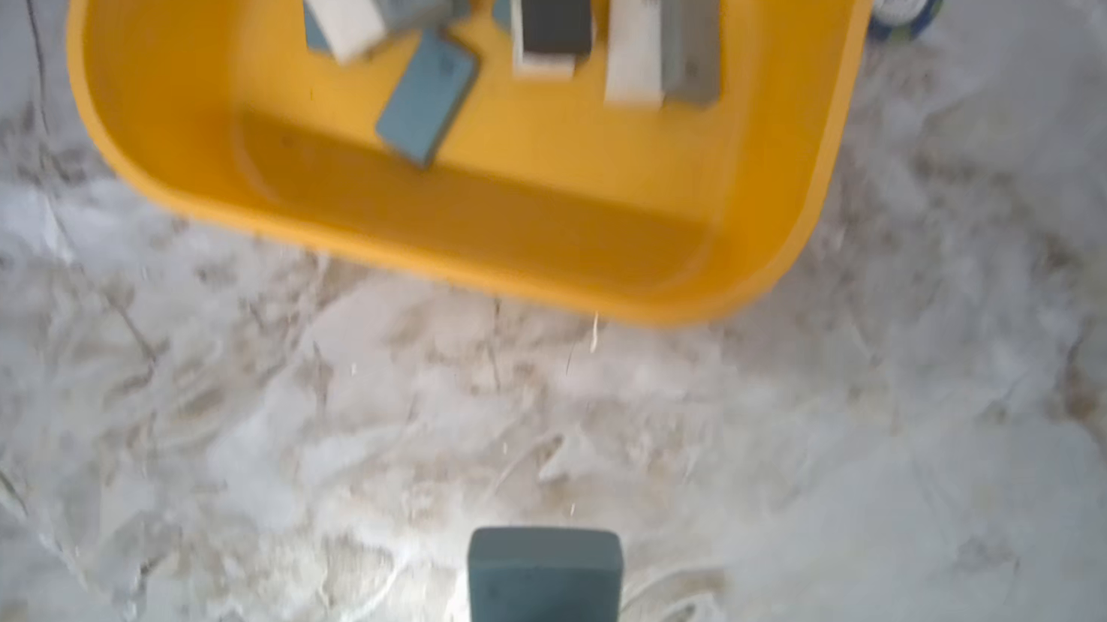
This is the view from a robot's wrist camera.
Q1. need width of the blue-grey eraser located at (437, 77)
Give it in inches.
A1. Roughly 1.0in.

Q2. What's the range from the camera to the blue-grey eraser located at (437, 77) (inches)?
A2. Roughly 8.1in.

